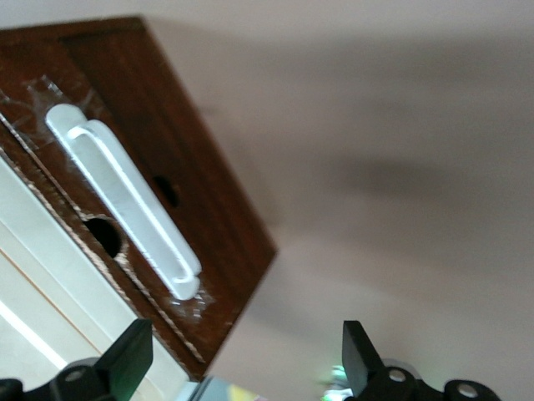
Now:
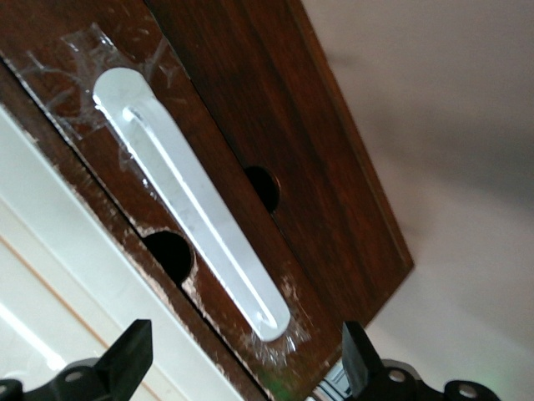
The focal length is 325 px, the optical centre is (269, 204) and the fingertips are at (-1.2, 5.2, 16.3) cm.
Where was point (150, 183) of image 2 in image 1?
[89, 181]
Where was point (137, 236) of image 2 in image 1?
[80, 220]
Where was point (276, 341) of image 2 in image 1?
[190, 301]
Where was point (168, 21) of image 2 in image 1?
[94, 78]
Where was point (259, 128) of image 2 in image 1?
[159, 150]
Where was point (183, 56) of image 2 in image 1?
[106, 101]
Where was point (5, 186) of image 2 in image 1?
out of view
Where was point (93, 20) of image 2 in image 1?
[43, 73]
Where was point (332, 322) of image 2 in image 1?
[229, 291]
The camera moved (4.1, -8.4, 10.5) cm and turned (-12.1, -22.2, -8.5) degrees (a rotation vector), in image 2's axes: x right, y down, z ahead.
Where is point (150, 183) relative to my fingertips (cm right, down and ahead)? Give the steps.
Same point in image 1: (89, 181)
Lens distortion: small
With the camera's turn undone = (89, 181) rotated by (12.1, 22.2, 8.5) degrees = (236, 101)
Disparity in x = 236 - 150 = 86 px
Pixels from centre = 236 - 269 = -33 px
Depth = (focal length × move right - pixels from centre × move ahead) / disparity = (325 × 4.1 - (-33) × 10.5) / 86 = (1332.5 - (-346.5)) / 86 = 1679 / 86 = 19.5 cm
Right of the camera = (x - centre x) × depth / focal length = (150 - 269) × 19.5 / 325 = -7.1 cm
Down from the camera = (y - centre y) × depth / focal length = (183 - 204) × 19.5 / 325 = -1.3 cm
Offset = (right, down, depth) - fingertips = (-7.1, -1.3, 19.5) - (-1.2, 5.2, 16.3) = (-5.9, -6.5, 3.2) cm
Would closing now pinch that exact spot? no
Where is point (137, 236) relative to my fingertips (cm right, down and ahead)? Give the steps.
Same point in image 1: (80, 220)
Lens distortion: small
With the camera's turn undone = (80, 220) rotated by (12.1, 22.2, 8.5) degrees = (226, 136)
Disparity in y = 136 - 236 = -100 px
Pixels from centre = 136 - 204 = -68 px
Depth = (focal length × move down - pixels from centre × move ahead) / disparity = (325 × (-8.4) - (-68) × 10.5) / (-100) = (-2730 - (-714)) / (-100) = -2016 / (-100) = 20.2 cm
Right of the camera = (x - centre x) × depth / focal length = (137 - 269) × 20.2 / 325 = -8.2 cm
Down from the camera = (y - centre y) × depth / focal length = (236 - 204) × 20.2 / 325 = 2.0 cm
Offset = (right, down, depth) - fingertips = (-8.2, 2.0, 20.2) - (-1.2, 5.2, 16.3) = (-7.0, -3.2, 3.9) cm
Would closing now pinch that exact spot? no
